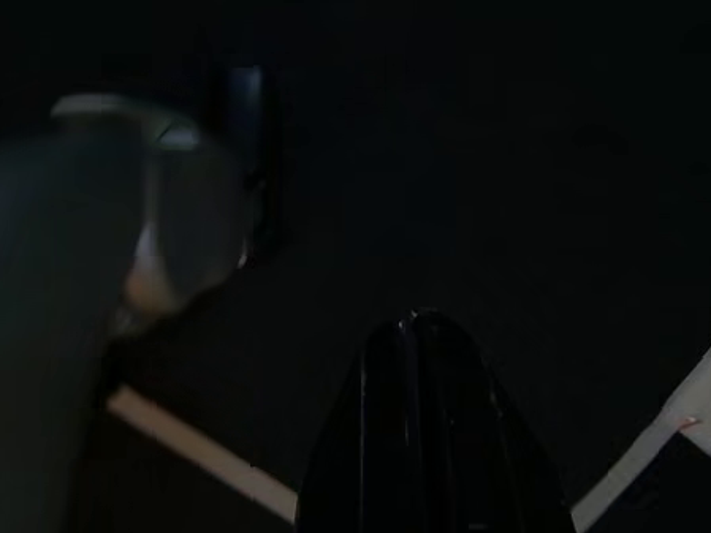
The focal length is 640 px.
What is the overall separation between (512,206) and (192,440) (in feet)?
1.310

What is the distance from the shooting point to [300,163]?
58.1 centimetres

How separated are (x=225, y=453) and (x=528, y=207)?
391mm

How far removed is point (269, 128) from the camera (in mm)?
568

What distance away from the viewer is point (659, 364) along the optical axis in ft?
2.144

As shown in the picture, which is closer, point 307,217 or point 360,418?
point 360,418

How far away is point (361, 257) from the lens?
0.608m

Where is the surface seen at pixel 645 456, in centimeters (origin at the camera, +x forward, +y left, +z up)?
(65.5, -29.2, -19.1)

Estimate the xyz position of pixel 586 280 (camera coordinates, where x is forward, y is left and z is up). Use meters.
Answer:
(0.622, -0.225, -0.013)

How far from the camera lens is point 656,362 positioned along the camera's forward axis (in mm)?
653

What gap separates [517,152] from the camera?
58.6cm

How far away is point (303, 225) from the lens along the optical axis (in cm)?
59.8

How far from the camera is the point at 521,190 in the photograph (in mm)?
593

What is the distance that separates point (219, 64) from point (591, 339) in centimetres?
44.6

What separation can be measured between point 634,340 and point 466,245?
19.8 cm

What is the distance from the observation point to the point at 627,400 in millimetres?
666

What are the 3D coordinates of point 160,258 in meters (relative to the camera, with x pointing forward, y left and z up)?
(0.261, 0.080, 0.004)

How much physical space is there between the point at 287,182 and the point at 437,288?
0.580 feet

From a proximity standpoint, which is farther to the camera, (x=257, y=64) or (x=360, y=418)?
(x=257, y=64)

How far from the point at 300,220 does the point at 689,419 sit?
44.4cm
